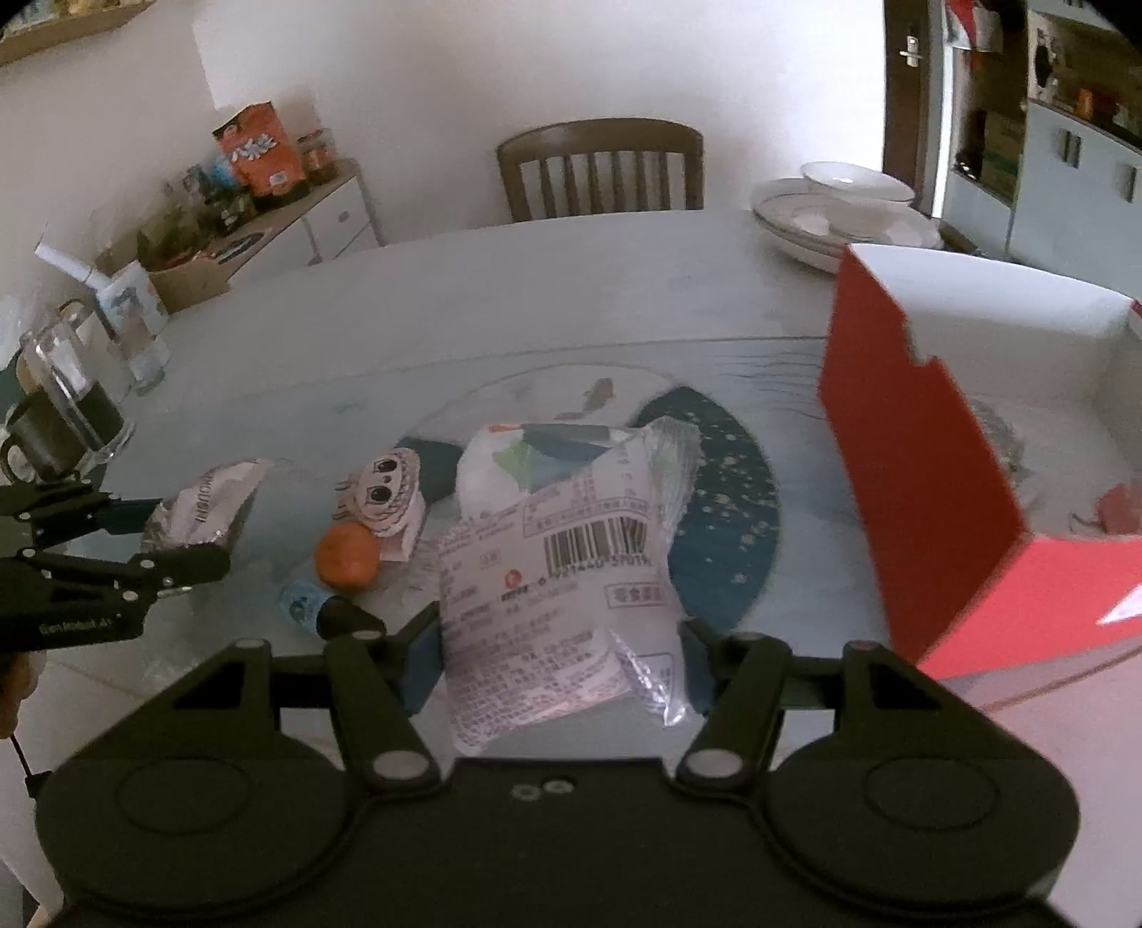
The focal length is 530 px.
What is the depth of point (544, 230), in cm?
57.3
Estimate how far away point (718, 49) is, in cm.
82.8
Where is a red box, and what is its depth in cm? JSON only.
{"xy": [985, 584], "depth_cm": 13.2}
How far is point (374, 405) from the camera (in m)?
0.385
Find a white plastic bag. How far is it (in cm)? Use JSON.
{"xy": [561, 610], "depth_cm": 11.9}
